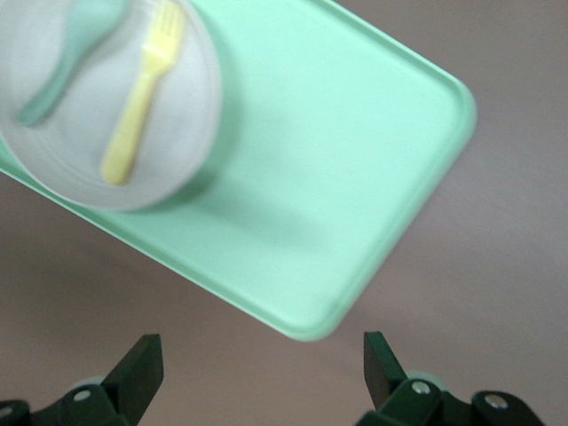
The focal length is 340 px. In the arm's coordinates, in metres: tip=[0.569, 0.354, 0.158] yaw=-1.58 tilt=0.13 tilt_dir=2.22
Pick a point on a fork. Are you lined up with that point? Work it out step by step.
Fork: at (161, 49)
Spot straight below the gripper: (291, 244)
Error right in the image ≈ -0.107 m
Error up in the image ≈ 0.172 m
Image right, in the arm's axes = (cos(yaw), sin(yaw)) = (cos(-1.58), sin(-1.58)) = (-0.009, -1.000)
Image up, in the arm's axes = (-sin(yaw), cos(yaw)) = (1.000, -0.009)
Move = error right × image right + error up × image up = -0.107 × (-0.009, -1.000) + 0.172 × (1.000, -0.009) = (0.173, 0.105) m
New position = tip + move = (0.569, 0.354) + (0.173, 0.105) = (0.742, 0.459) m
Distance to move = √(0.173² + 0.105²) = 0.202 m
Lined up (within 0.02 m)? 0.202 ≥ 0.02, so no
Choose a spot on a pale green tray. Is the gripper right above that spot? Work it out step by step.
Pale green tray: at (343, 128)
Spot straight below the gripper: (291, 244)
Error right in the image ≈ 0.047 m
Error up in the image ≈ 0.104 m
Image right, in the arm's axes = (cos(yaw), sin(yaw)) = (cos(-1.58), sin(-1.58)) = (-0.009, -1.000)
Image up, in the arm's axes = (-sin(yaw), cos(yaw)) = (1.000, -0.009)
Move = error right × image right + error up × image up = 0.047 × (-0.009, -1.000) + 0.104 × (1.000, -0.009) = (0.104, -0.048) m
New position = tip + move = (0.569, 0.354) + (0.104, -0.048) = (0.673, 0.306) m
Distance to move = √(0.104² + (-0.048)²) = 0.115 m
Lined up (within 0.02 m)? 0.115 ≥ 0.02, so no
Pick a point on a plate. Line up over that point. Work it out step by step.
Plate: at (59, 151)
Spot straight below the gripper: (291, 244)
Error right in the image ≈ -0.214 m
Error up in the image ≈ 0.089 m
Image right, in the arm's axes = (cos(yaw), sin(yaw)) = (cos(-1.58), sin(-1.58)) = (-0.009, -1.000)
Image up, in the arm's axes = (-sin(yaw), cos(yaw)) = (1.000, -0.009)
Move = error right × image right + error up × image up = -0.214 × (-0.009, -1.000) + 0.089 × (1.000, -0.009) = (0.091, 0.213) m
New position = tip + move = (0.569, 0.354) + (0.091, 0.213) = (0.660, 0.567) m
Distance to move = √(0.091² + 0.213²) = 0.232 m
Lined up before the move (within 0.02 m)? 0.232 ≥ 0.02, so no
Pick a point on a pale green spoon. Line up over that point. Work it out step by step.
Pale green spoon: at (93, 18)
Spot straight below the gripper: (291, 244)
Error right in the image ≈ -0.151 m
Error up in the image ≈ 0.192 m
Image right, in the arm's axes = (cos(yaw), sin(yaw)) = (cos(-1.58), sin(-1.58)) = (-0.009, -1.000)
Image up, in the arm's axes = (-sin(yaw), cos(yaw)) = (1.000, -0.009)
Move = error right × image right + error up × image up = -0.151 × (-0.009, -1.000) + 0.192 × (1.000, -0.009) = (0.193, 0.149) m
New position = tip + move = (0.569, 0.354) + (0.193, 0.149) = (0.762, 0.503) m
Distance to move = √(0.193² + 0.149²) = 0.244 m
Lined up before the move (within 0.02 m)? 0.244 ≥ 0.02, so no
